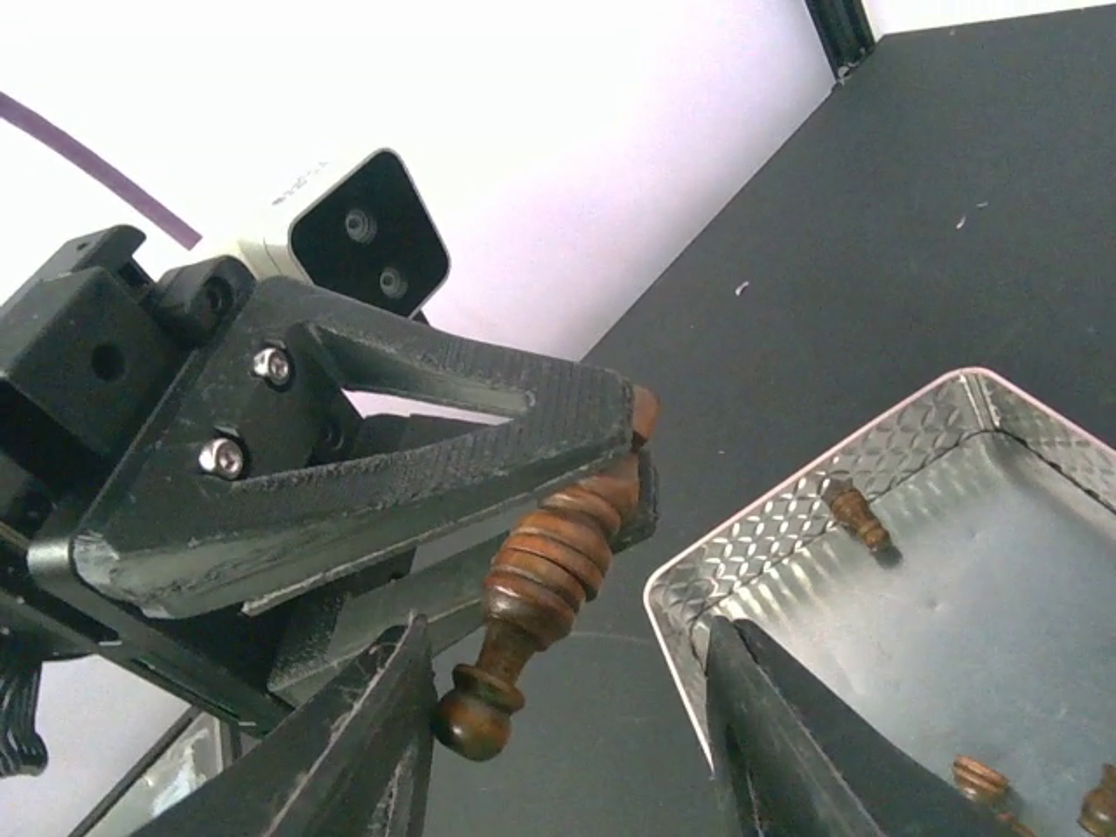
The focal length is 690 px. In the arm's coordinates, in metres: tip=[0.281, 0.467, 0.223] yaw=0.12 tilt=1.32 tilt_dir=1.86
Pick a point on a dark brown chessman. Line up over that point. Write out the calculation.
Dark brown chessman: at (551, 562)
Going straight down, the gripper lands at: (570, 658)
Error right in the image ≈ 0.002 m
Error up in the image ≈ 0.011 m
Image right, in the arm's axes = (cos(yaw), sin(yaw)) = (cos(0.12), sin(0.12)) = (0.993, 0.120)
Image up, in the arm's axes = (-sin(yaw), cos(yaw)) = (-0.120, 0.993)
Move = error right × image right + error up × image up = 0.002 × (0.993, 0.120) + 0.011 × (-0.120, 0.993) = (0.001, 0.011) m
New position = tip + move = (0.281, 0.467) + (0.001, 0.011) = (0.282, 0.478) m
Distance to move = √(0.001² + 0.011²) = 0.011 m
Already lined up (within 0.02 m)? 0.011 < 0.02, so yes
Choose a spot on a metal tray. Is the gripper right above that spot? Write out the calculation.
Metal tray: at (970, 644)
Going straight down, the gripper lands at: (570, 658)
Error right in the image ≈ 0.044 m
Error up in the image ≈ 0.084 m
Image right, in the arm's axes = (cos(yaw), sin(yaw)) = (cos(0.12), sin(0.12)) = (0.993, 0.120)
Image up, in the arm's axes = (-sin(yaw), cos(yaw)) = (-0.120, 0.993)
Move = error right × image right + error up × image up = 0.044 × (0.993, 0.120) + 0.084 × (-0.120, 0.993) = (0.034, 0.089) m
New position = tip + move = (0.281, 0.467) + (0.034, 0.089) = (0.315, 0.556) m
Distance to move = √(0.034² + 0.089²) = 0.095 m
Lined up (within 0.02 m)? 0.095 ≥ 0.02, so no
